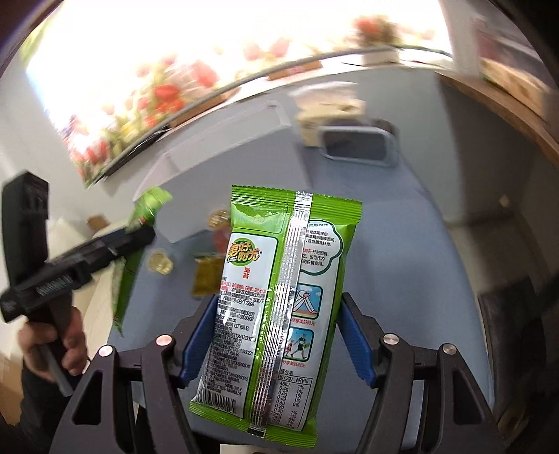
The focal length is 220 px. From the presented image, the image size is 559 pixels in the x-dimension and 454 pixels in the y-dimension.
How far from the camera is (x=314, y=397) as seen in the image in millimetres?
84

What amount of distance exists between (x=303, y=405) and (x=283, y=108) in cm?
63.1

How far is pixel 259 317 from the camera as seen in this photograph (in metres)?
0.096

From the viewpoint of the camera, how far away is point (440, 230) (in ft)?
0.690

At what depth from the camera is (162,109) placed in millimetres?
496

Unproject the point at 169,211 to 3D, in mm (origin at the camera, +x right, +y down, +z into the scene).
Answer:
(-180, -50, 332)

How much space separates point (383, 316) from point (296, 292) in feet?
0.455

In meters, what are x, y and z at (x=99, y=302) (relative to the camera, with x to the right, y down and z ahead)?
(-0.921, 0.320, 0.810)

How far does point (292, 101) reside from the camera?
50.4cm

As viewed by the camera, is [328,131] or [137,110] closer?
[328,131]

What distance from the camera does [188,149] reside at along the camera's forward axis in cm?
44.6

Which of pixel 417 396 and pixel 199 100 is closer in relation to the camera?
pixel 417 396

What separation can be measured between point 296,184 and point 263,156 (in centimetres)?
7.1

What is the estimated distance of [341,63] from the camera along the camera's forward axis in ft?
1.726

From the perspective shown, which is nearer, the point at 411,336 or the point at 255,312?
the point at 255,312

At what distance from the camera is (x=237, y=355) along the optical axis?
0.301 feet

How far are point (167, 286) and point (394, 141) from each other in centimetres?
43.7
